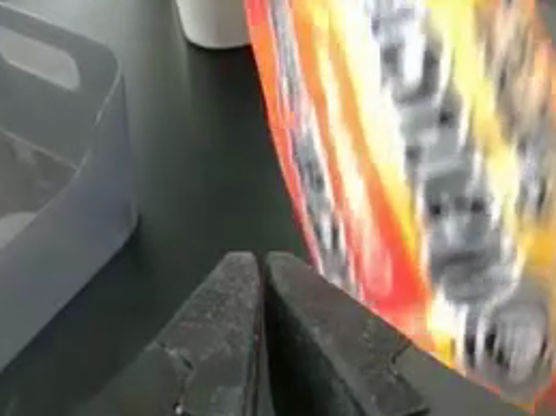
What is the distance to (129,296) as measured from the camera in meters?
0.277

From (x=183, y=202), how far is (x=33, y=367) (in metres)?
0.095

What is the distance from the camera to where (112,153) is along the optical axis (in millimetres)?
266

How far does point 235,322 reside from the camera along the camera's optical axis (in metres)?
0.080

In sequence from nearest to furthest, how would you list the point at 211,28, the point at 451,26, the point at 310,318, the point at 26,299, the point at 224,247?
the point at 310,318, the point at 451,26, the point at 26,299, the point at 224,247, the point at 211,28

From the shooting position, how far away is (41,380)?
0.254 meters

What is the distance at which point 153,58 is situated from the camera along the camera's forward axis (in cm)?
37.7

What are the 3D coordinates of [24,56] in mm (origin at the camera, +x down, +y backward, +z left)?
(-71, -313, 120)

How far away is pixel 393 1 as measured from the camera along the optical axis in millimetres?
120

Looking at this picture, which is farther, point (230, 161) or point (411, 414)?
point (230, 161)

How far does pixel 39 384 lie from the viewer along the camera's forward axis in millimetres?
253

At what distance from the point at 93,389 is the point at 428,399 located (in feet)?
0.686

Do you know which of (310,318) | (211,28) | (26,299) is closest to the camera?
(310,318)

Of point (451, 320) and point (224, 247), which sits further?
point (224, 247)

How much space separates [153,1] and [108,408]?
1.270ft

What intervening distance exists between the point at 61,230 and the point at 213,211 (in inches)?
2.86

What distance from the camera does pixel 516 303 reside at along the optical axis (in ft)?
0.415

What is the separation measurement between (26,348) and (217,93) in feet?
0.523

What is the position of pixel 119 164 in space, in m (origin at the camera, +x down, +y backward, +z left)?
(-0.018, -0.272, 0.064)

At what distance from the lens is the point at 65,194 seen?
24.7 centimetres

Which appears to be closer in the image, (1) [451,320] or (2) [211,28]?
(1) [451,320]

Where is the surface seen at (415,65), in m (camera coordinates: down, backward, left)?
(-0.024, -0.119, -0.023)
